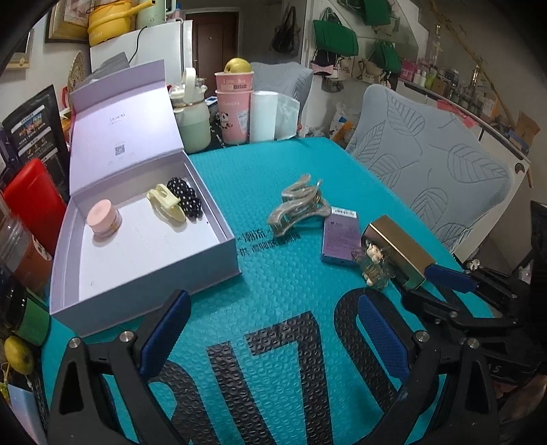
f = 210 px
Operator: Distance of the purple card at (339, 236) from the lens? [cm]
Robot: 25cm
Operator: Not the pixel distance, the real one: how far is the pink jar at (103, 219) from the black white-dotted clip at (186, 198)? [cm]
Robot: 13cm
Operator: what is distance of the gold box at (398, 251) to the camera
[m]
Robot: 0.21m
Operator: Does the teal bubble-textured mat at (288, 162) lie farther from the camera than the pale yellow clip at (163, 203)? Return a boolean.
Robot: True
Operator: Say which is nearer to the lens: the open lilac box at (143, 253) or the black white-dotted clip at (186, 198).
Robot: The open lilac box
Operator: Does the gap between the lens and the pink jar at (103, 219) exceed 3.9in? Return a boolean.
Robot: True
